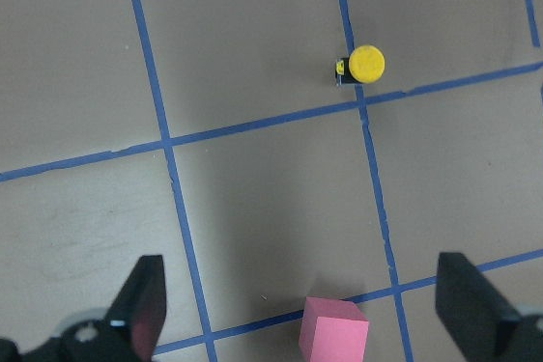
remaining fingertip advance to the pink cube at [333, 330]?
Around 11.5 in
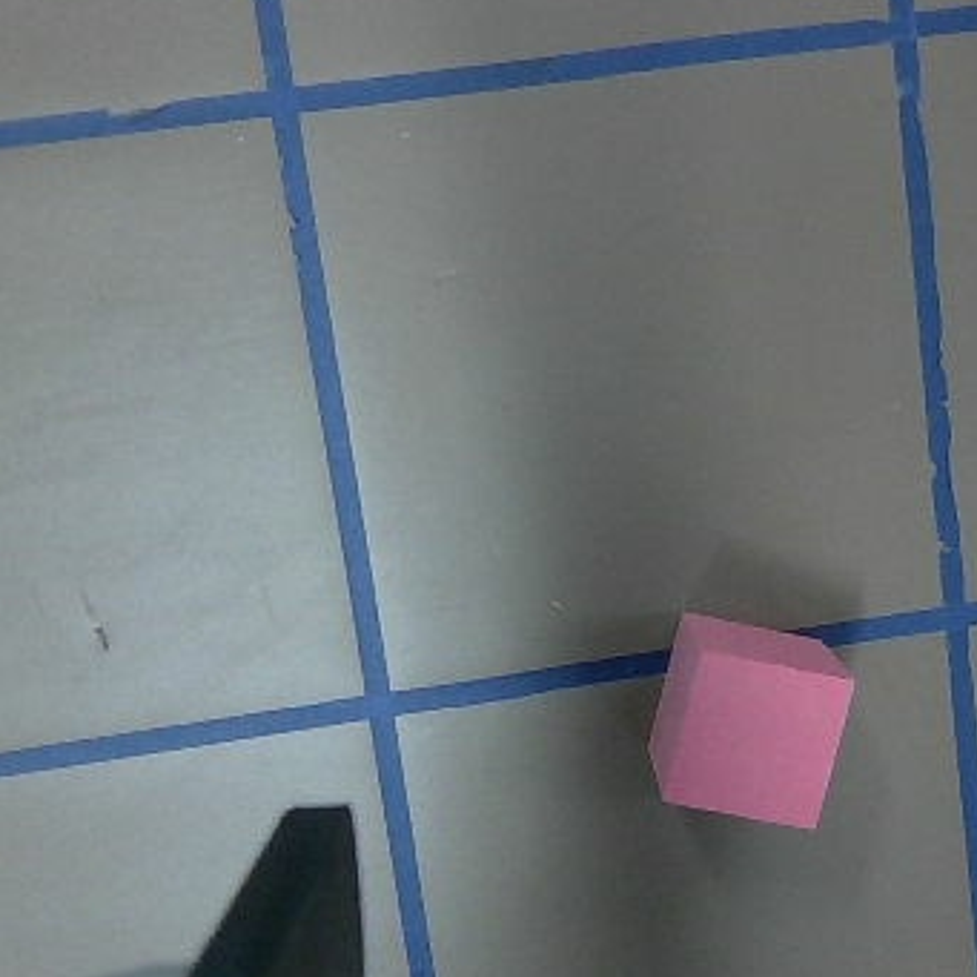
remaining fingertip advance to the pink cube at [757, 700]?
Around 12.3 in
